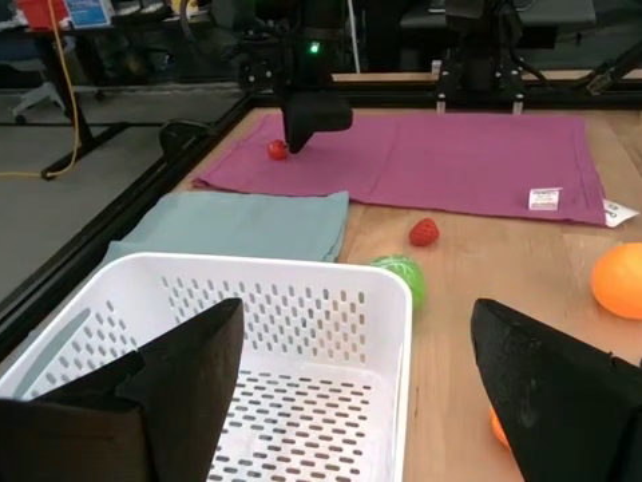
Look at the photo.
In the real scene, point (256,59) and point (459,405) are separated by 376 millimeters, point to point.
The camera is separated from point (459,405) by 270 millimeters.
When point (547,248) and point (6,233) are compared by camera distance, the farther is point (6,233).
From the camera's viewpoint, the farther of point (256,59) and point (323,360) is point (256,59).
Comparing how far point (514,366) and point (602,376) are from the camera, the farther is point (514,366).
